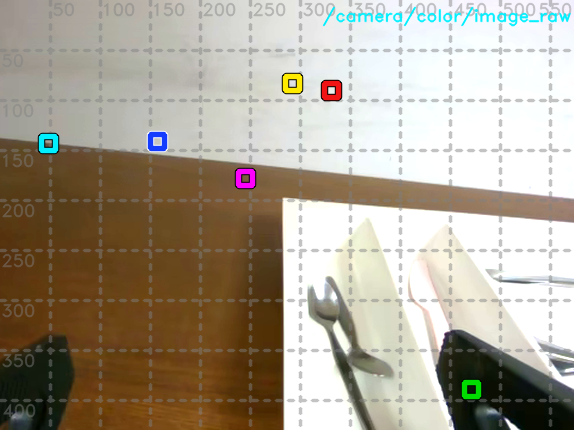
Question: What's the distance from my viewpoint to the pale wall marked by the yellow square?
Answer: around 56.3 cm

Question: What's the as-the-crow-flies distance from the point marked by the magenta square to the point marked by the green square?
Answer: around 51.1 cm

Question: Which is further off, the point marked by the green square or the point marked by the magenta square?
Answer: the point marked by the magenta square

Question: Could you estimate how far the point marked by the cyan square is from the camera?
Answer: around 62.6 cm

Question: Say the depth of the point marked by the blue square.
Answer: around 61.6 cm

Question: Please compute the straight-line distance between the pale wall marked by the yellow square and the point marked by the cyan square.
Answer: around 42.1 cm

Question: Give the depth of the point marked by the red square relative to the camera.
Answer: around 56.6 cm

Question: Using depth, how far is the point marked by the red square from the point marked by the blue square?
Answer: around 28.5 cm

